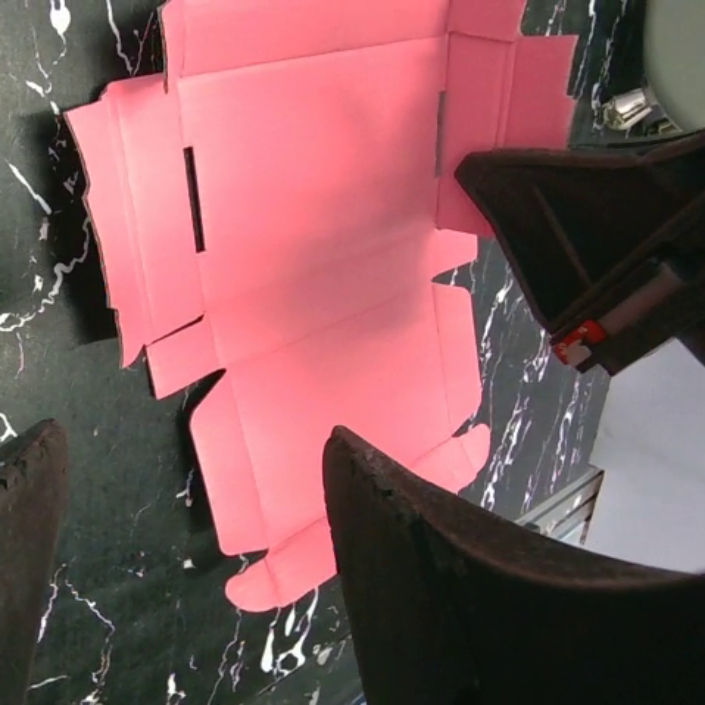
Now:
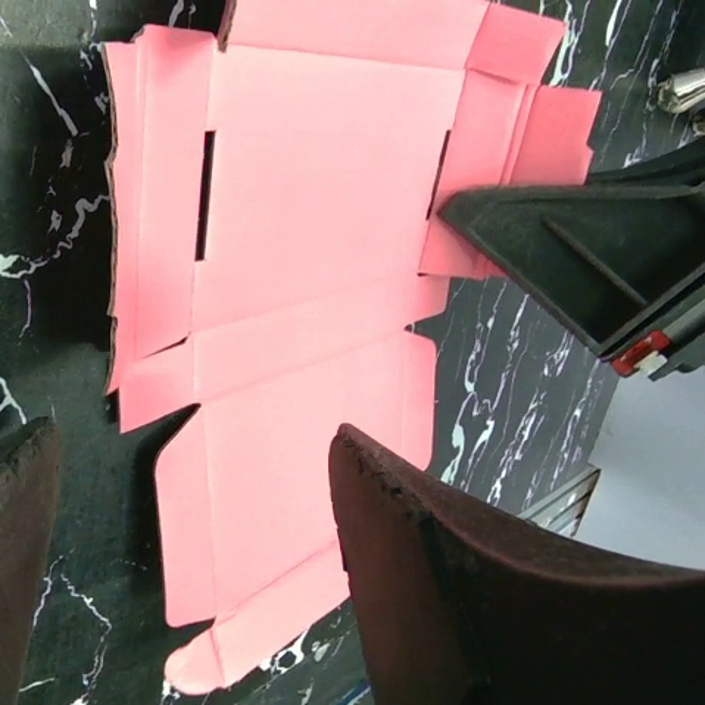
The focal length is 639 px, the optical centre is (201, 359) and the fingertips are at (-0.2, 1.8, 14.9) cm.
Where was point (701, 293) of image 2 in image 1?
[635, 280]
